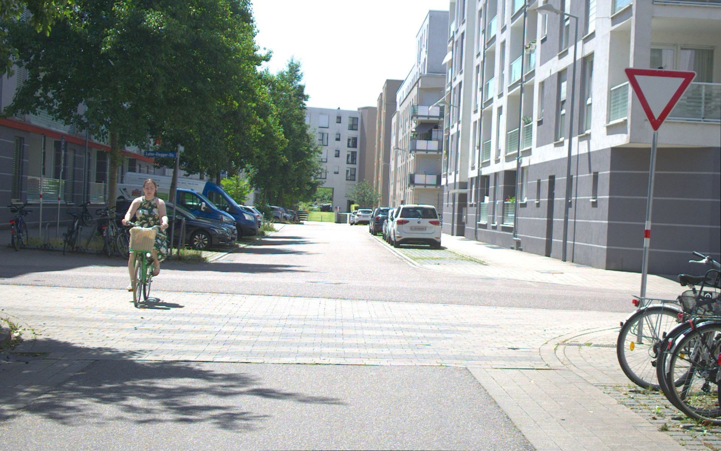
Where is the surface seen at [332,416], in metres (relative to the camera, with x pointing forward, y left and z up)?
(9.33, 0.19, -1.41)

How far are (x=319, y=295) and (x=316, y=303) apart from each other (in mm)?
1342

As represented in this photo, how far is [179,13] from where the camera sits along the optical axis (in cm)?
3384

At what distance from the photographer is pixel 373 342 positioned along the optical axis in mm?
14632

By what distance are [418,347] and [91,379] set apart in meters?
4.24

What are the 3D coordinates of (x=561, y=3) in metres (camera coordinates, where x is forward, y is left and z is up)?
(43.30, -6.83, 7.27)

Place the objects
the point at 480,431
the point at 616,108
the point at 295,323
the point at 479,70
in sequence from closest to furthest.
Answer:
1. the point at 480,431
2. the point at 295,323
3. the point at 616,108
4. the point at 479,70

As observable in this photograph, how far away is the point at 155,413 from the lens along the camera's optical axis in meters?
9.22

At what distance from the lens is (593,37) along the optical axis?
3748 centimetres

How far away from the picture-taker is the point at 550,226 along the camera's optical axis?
43409 mm

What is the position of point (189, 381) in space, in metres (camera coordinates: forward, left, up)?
(10.94, 1.44, -1.36)

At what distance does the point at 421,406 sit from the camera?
9.91 m

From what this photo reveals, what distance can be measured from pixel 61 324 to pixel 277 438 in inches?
300

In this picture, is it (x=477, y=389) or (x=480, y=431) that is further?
(x=477, y=389)

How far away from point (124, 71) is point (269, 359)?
21351 millimetres

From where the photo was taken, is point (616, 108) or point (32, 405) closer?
point (32, 405)

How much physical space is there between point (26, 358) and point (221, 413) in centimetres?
390

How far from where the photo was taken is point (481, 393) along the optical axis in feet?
34.8

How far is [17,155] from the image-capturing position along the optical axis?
143ft

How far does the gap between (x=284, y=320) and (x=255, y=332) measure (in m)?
1.78

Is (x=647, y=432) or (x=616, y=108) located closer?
(x=647, y=432)

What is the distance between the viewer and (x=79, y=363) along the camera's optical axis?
12098 mm

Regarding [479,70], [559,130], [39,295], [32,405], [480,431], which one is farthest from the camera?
[479,70]
